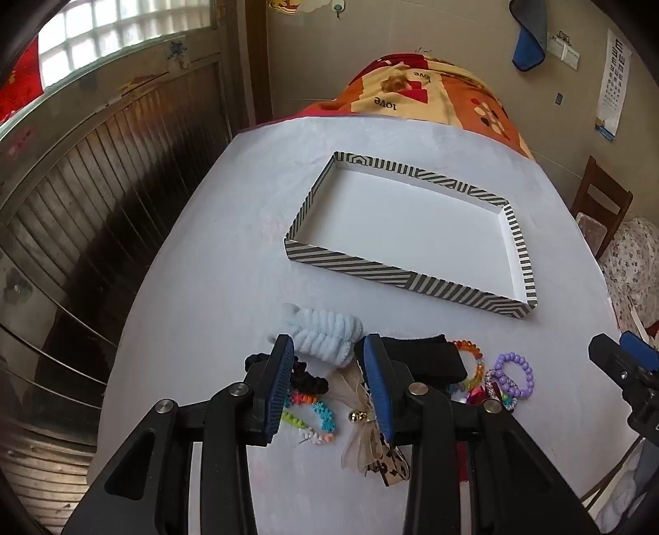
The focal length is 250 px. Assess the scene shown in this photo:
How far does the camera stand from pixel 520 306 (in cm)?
25.1

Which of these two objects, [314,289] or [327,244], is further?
[327,244]

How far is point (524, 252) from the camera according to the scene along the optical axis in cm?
29.6

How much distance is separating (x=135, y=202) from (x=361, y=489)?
1.743 ft

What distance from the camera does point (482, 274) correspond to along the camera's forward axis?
1.017 ft

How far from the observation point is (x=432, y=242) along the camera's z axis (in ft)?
1.105

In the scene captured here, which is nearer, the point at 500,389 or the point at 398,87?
the point at 500,389

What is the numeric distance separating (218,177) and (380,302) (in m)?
0.358

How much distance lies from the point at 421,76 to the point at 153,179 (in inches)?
28.84

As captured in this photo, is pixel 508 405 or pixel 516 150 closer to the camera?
pixel 508 405

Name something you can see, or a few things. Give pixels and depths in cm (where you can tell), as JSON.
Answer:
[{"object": "black scrunchie", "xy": [309, 377], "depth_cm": 20.5}, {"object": "beige bow clip", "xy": [363, 428], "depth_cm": 19.7}, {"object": "patterned orange blanket", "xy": [433, 91], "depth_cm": 49.0}, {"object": "orange bead bracelet", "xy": [470, 350]}, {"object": "slatted wooden wall panel", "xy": [103, 198]}, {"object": "purple bead bracelet", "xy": [515, 375]}]

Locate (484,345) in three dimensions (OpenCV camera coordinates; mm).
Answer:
(183, 83, 252)

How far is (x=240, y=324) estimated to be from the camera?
0.259m

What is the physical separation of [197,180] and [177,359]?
18.58 inches

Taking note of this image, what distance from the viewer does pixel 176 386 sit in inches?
8.37

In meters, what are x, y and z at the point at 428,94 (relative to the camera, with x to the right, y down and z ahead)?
(0.245, -0.448, 0.473)

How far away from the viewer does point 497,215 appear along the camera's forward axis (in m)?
0.388

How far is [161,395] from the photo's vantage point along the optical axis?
20.4 cm
